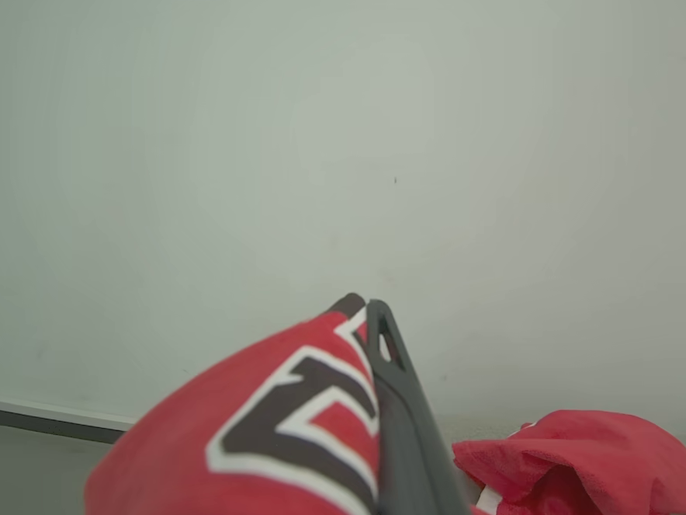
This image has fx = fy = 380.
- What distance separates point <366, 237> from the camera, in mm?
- It's 624 mm away.
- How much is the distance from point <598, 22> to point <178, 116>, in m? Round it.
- That's roughly 0.63 m.
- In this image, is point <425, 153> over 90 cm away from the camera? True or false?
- False.
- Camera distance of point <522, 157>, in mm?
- Roughly 566 mm from the viewpoint.
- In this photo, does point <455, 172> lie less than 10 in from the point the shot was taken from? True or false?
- False.
